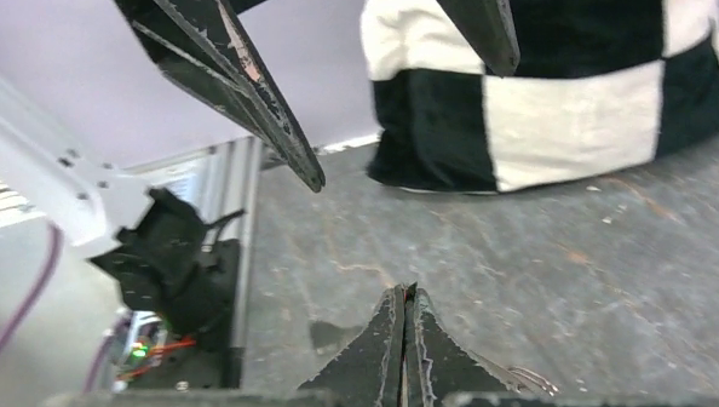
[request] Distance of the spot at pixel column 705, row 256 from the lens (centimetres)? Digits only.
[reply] 43.8
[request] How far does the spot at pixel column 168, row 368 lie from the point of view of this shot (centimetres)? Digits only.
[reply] 50.4
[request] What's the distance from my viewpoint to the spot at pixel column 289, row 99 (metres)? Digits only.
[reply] 0.749
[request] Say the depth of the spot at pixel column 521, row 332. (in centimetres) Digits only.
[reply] 43.8
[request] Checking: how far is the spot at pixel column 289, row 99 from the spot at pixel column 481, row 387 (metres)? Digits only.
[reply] 0.704
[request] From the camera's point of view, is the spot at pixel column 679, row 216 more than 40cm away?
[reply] yes
